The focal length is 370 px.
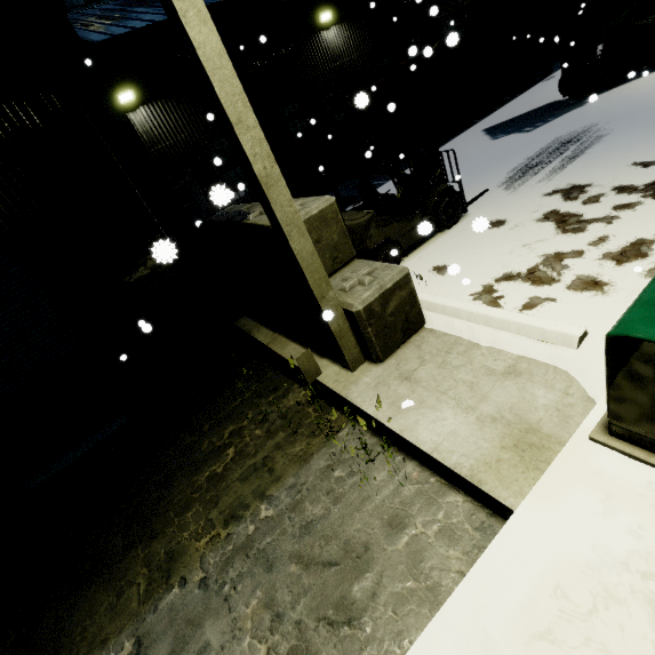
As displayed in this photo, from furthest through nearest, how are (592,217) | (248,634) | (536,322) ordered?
(592,217) > (536,322) > (248,634)

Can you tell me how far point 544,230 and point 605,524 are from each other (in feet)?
15.0

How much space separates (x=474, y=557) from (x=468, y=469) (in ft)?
2.14

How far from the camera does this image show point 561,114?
10.1 m

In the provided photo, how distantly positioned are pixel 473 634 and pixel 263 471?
122 inches

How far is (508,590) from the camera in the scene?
228 cm

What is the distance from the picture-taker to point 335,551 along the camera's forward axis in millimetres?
3500

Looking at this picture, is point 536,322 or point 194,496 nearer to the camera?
point 536,322

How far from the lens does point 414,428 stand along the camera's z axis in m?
3.84

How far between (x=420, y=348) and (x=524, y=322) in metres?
1.25

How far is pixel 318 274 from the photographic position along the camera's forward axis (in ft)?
14.0

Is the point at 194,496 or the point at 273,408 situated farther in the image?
the point at 273,408

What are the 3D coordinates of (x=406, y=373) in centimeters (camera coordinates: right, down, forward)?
(96, 56, 453)

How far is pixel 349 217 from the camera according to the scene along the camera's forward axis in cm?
623

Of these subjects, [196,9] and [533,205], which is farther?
[533,205]

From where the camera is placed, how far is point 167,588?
395 centimetres

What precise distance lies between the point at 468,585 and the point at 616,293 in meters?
3.48

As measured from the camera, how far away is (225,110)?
3267 millimetres

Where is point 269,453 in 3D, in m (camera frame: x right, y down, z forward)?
(-0.80, 1.71, 5.01)

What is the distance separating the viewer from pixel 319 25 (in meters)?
15.4

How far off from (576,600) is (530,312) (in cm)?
297

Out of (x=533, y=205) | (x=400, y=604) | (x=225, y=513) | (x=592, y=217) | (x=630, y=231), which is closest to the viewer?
(x=400, y=604)

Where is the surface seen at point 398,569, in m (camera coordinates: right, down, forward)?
(0.59, 2.04, 3.14)
